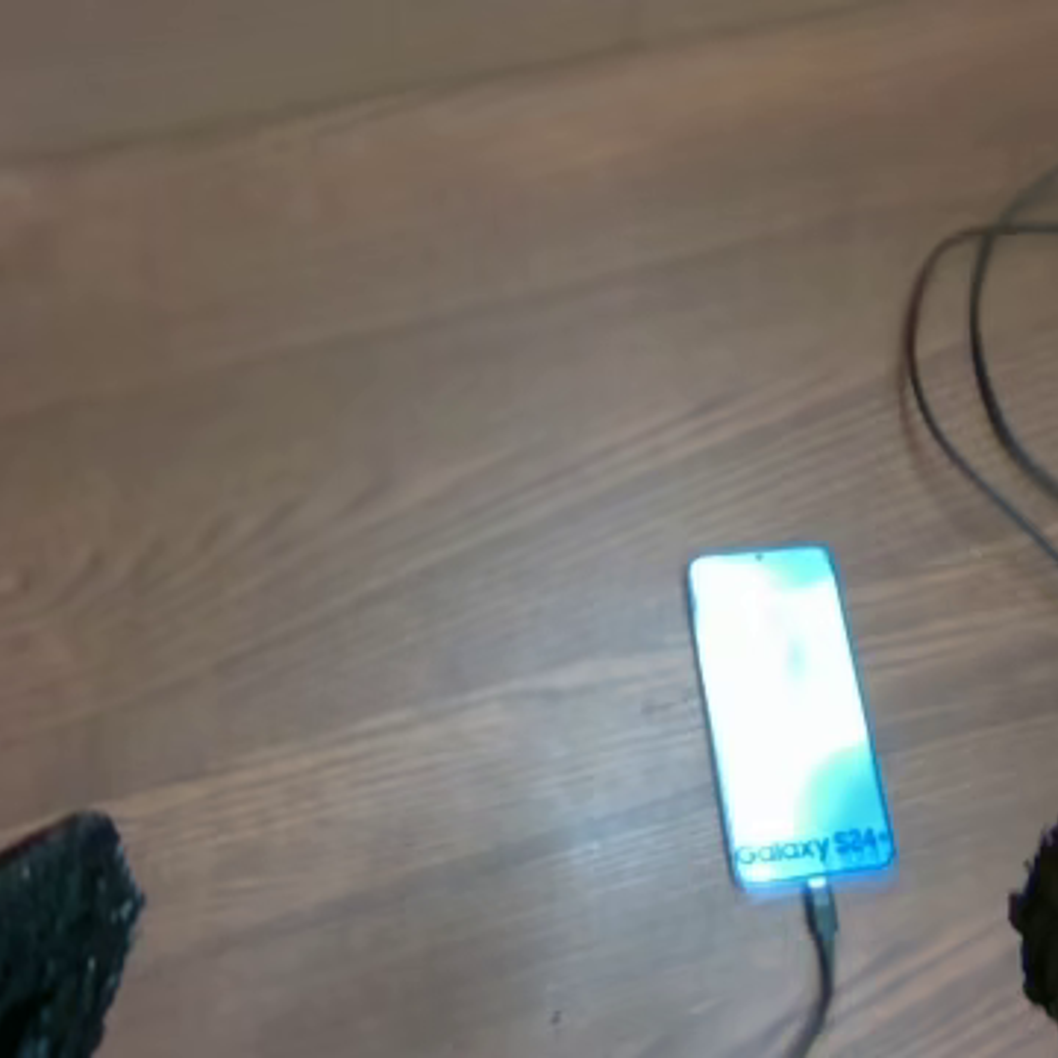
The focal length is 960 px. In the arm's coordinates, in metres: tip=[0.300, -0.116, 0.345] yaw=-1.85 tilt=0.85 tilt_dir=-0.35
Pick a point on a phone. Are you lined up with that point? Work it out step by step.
Phone: at (792, 745)
Spot straight below the gripper: (530, 911)
Gap right in the image ≈ 0.121 m
Gap up in the image ≈ 0.073 m
Image right, in the arm's axes = (cos(yaw), sin(yaw)) = (cos(-1.85), sin(-1.85)) = (-0.276, -0.961)
Image up, in the arm's axes = (-sin(yaw), cos(yaw)) = (0.961, -0.276)
Move = gap right × image right + gap up × image up = 0.121 × (-0.276, -0.961) + 0.073 × (0.961, -0.276) = (0.037, -0.136) m
Target = tip + move = (0.300, -0.116) + (0.037, -0.136) = (0.337, -0.252) m
Distance to move = √(0.037² + (-0.136)²) = 0.141 m
Lined up (within 0.02 m)? 0.141 ≥ 0.02, so no
